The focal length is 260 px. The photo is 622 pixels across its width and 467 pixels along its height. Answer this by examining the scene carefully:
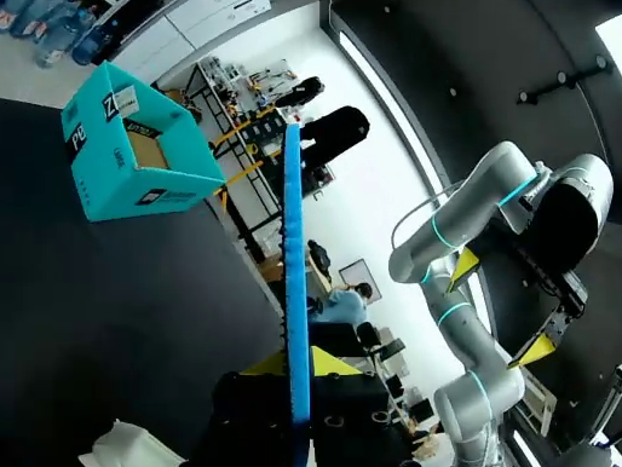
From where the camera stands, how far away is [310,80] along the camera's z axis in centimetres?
237.3

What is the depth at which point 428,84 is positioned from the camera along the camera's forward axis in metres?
2.570

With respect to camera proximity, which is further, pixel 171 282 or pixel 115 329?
pixel 171 282

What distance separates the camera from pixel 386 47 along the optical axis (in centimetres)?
256.0

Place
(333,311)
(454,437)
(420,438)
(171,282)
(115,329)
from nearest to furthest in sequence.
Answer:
1. (115,329)
2. (454,437)
3. (171,282)
4. (333,311)
5. (420,438)

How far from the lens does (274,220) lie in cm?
335.1

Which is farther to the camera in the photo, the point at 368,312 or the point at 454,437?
the point at 368,312

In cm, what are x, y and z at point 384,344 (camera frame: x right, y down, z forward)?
(104.8, 154.8, 326.9)

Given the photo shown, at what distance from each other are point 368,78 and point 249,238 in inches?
104.61

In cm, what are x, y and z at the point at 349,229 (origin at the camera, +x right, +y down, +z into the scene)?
(48.5, -5.6, 323.4)

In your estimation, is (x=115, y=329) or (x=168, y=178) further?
(x=168, y=178)

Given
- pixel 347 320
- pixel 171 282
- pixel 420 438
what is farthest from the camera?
pixel 420 438

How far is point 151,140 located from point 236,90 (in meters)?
2.872

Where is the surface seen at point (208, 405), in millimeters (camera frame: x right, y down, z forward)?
(-191, 322, 372)

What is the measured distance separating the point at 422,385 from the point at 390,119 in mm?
4234

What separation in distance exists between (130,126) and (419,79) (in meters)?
3.224

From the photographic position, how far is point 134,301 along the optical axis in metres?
0.361

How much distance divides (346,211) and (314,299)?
119.0 centimetres

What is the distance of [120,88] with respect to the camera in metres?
0.385

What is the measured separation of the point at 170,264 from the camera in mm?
519

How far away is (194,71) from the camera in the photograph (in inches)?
104.96

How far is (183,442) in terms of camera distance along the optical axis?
0.263m

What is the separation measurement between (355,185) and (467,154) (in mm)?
1560
